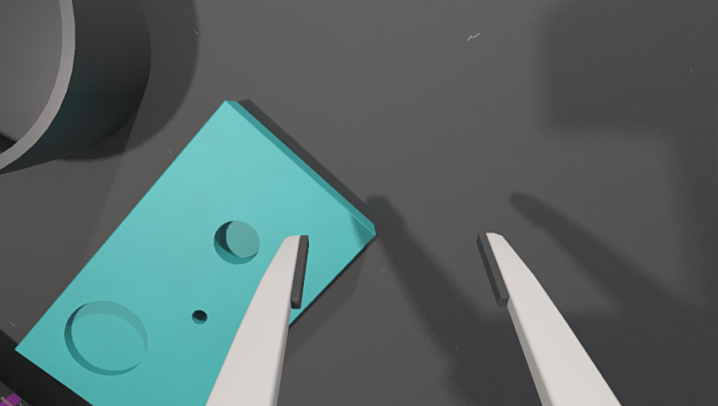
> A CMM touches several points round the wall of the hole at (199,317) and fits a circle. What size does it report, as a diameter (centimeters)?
0.7
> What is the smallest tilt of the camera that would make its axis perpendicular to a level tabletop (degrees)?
12
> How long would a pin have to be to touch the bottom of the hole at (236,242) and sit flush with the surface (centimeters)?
0.9
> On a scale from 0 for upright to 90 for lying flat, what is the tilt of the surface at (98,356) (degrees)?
90
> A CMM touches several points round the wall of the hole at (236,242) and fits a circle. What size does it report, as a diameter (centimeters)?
2.0
